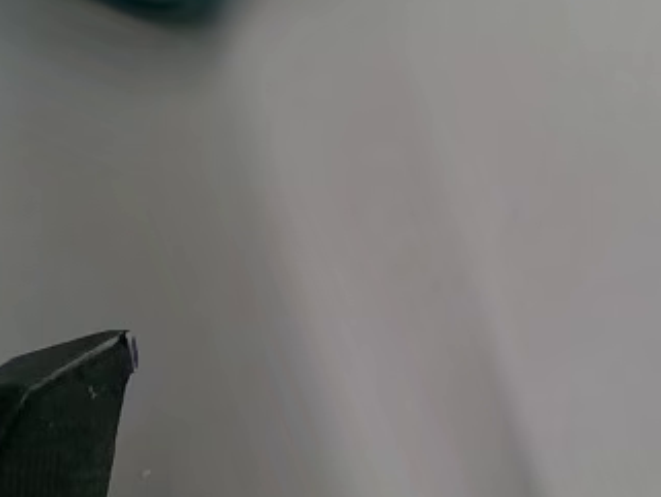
**In this photo, does the surface at <425, 407> lie less than 10 cm from the point the shot was taken from?**
no

**In this photo, does the surface at <7, 454> lie less than 4 cm from the point the shot was taken from?**
no

**In this photo, does the surface at <225, 15> lie less than 30 cm from the point the shot was taken from?**
yes

